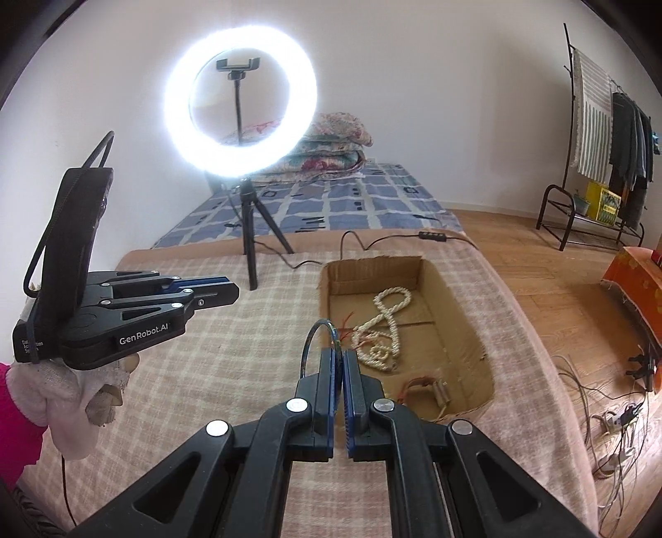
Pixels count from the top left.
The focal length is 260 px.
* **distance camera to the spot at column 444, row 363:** 30 cm.
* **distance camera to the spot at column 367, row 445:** 6 cm.
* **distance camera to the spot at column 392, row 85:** 116 cm.
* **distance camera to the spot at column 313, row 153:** 104 cm.
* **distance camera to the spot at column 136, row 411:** 24 cm.
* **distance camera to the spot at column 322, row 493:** 19 cm.
